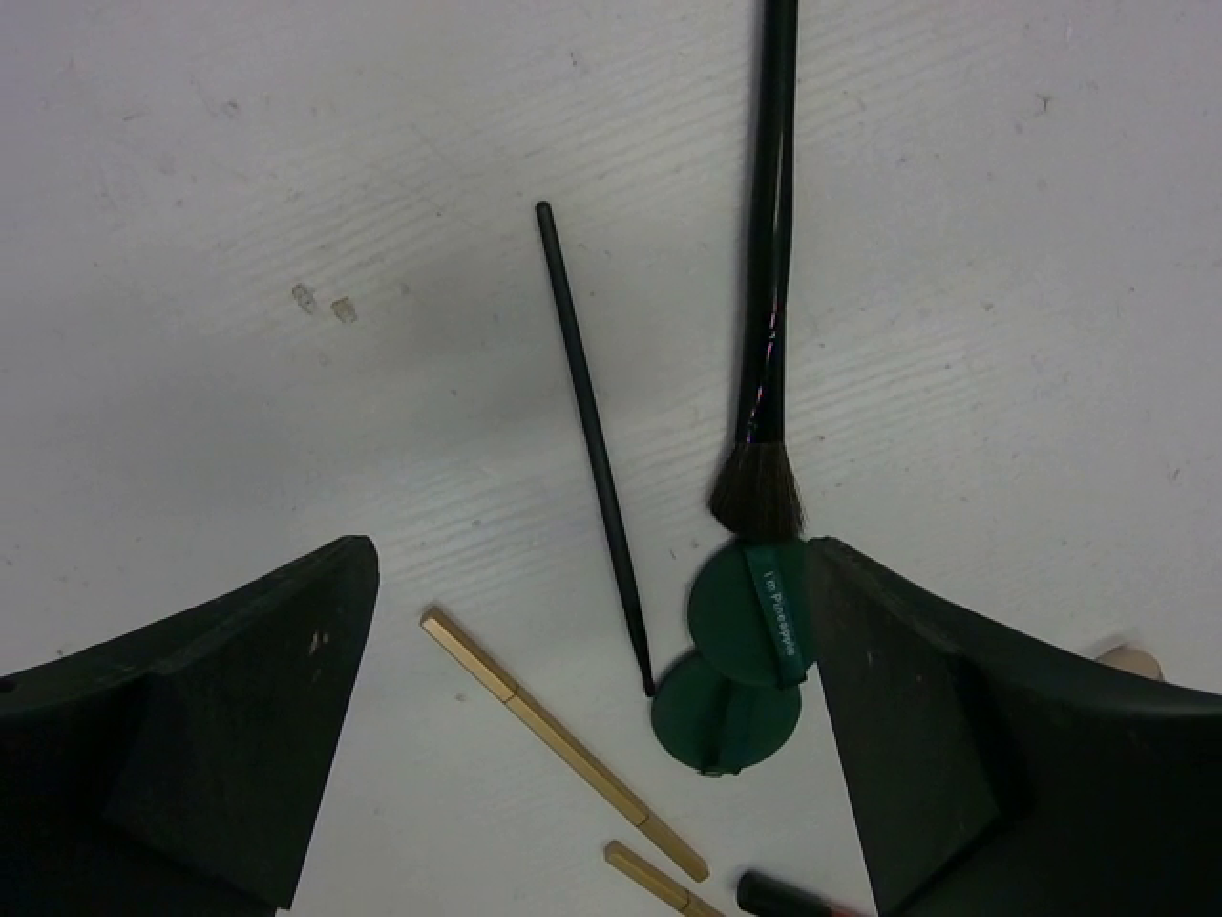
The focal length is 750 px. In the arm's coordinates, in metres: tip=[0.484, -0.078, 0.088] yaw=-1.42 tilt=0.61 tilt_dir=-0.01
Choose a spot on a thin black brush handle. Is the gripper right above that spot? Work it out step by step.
Thin black brush handle: at (587, 409)
Where the gripper would land: (568, 446)
Offset right in the picture ≈ 0.006 m
Offset up in the picture ≈ 0.011 m
Picture right, in the arm's axes = (cos(yaw), sin(yaw)) = (cos(-1.42), sin(-1.42)) = (0.150, -0.989)
Picture up, in the arm's axes = (-sin(yaw), cos(yaw)) = (0.989, 0.150)
Move = offset right · picture right + offset up · picture up = 0.006 · (0.150, -0.989) + 0.011 · (0.989, 0.150) = (0.012, -0.004) m
New position = tip + move = (0.484, -0.078) + (0.012, -0.004) = (0.496, -0.082) m
Distance to move = √(0.012² + (-0.004)²) = 0.013 m
Lined up (within 0.02 m)? 0.013 < 0.02, so yes
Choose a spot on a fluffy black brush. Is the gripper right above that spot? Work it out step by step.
Fluffy black brush: at (757, 505)
Where the gripper would land: (568, 446)
Offset right in the picture ≈ 0.057 m
Offset up in the picture ≈ -0.019 m
Picture right, in the arm's axes = (cos(yaw), sin(yaw)) = (cos(-1.42), sin(-1.42)) = (0.150, -0.989)
Picture up, in the arm's axes = (-sin(yaw), cos(yaw)) = (0.989, 0.150)
Move = offset right · picture right + offset up · picture up = 0.057 · (0.150, -0.989) + (-0.019) · (0.989, 0.150) = (-0.010, -0.059) m
New position = tip + move = (0.484, -0.078) + (-0.010, -0.059) = (0.474, -0.137) m
Distance to move = √((-0.010)² + (-0.059)²) = 0.060 m
Lined up (within 0.02 m)? 0.060 ≥ 0.02, so no
